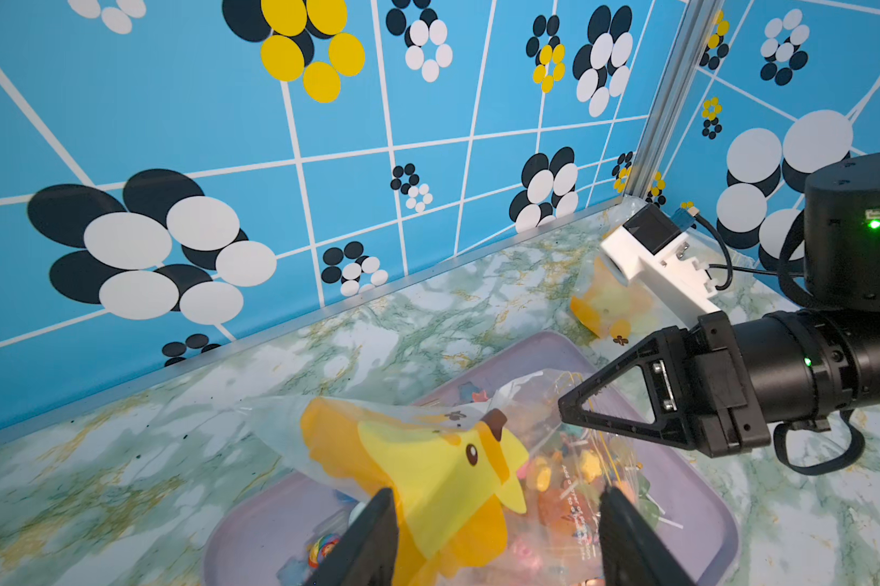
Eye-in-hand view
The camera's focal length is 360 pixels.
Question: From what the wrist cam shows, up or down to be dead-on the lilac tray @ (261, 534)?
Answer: down

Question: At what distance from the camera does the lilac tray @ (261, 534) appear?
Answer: around 0.294 metres

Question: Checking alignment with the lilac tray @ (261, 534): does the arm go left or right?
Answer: left

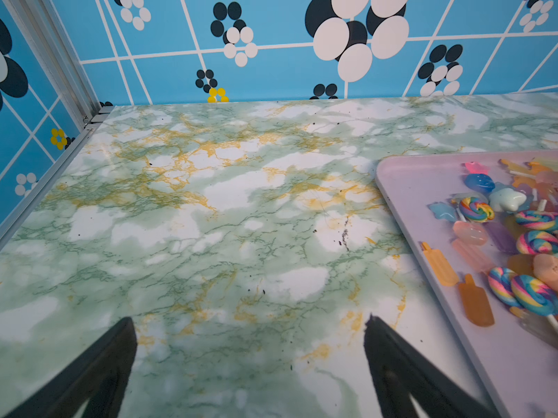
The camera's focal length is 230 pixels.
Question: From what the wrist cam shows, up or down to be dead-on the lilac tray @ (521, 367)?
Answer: down

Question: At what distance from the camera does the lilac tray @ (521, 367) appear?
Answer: around 0.148 metres

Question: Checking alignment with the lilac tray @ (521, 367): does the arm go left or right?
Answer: right

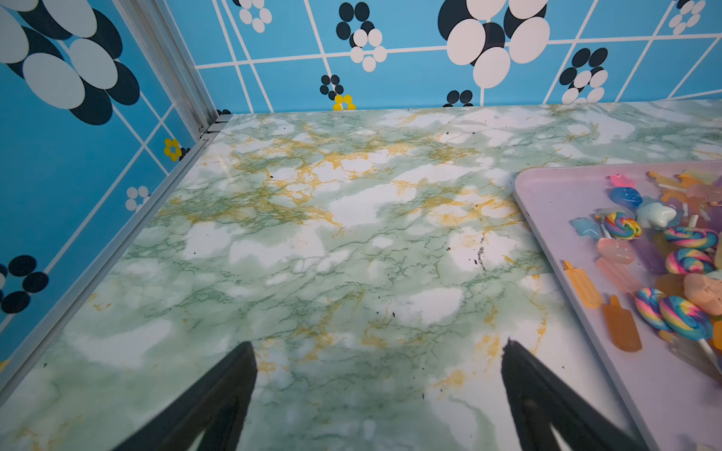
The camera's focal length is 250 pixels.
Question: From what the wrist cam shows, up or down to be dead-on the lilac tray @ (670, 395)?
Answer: down

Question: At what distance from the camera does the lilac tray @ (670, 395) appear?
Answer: around 0.148 metres

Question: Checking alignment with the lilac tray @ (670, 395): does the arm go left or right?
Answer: right

